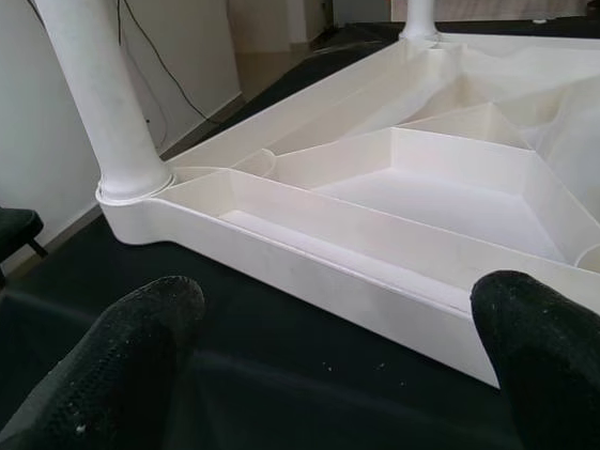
distance from camera to the surface at (36, 320) in cm? Use a full sentence. The depth at the surface at (36, 320) is 26 cm.
From the camera, how far is the surface at (430, 25) in cm? Use a full sentence. The camera is separated from the surface at (430, 25) by 53 cm.
Where along the depth axis is the surface at (526, 308), counting from the camera in cm? Use a full sentence. The distance between the lens and the surface at (526, 308) is 8 cm.
Of the two, the surface at (72, 326) and the surface at (300, 124), which is closest to the camera? Use a full sentence. For the surface at (72, 326) versus the surface at (300, 124), closer to the camera is the surface at (72, 326).
Which is closest to the camera between the surface at (220, 341) and the surface at (297, 103)? Use a full sentence. Comparing the surface at (220, 341) and the surface at (297, 103), the smaller distance from the camera belongs to the surface at (220, 341).
What is the direct line distance between the surface at (36, 320) and the surface at (430, 25) in cm? Use a full sentence. The surface at (430, 25) lies at a distance from the surface at (36, 320) of about 52 cm.
Could you tell me how far apart the surface at (526, 308) and the surface at (220, 341) really are in cm? Use a full sentence. The distance of the surface at (526, 308) from the surface at (220, 341) is about 16 cm.
